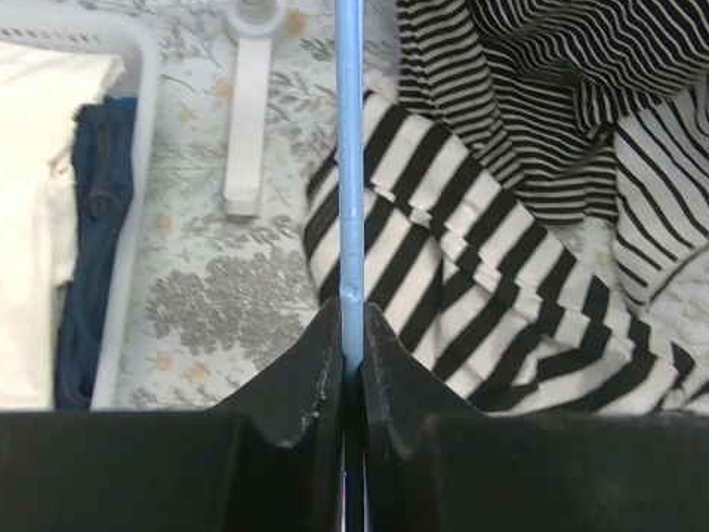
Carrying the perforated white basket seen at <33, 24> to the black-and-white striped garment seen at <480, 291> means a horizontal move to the right in the frame.
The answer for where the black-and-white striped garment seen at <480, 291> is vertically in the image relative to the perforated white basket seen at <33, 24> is down.
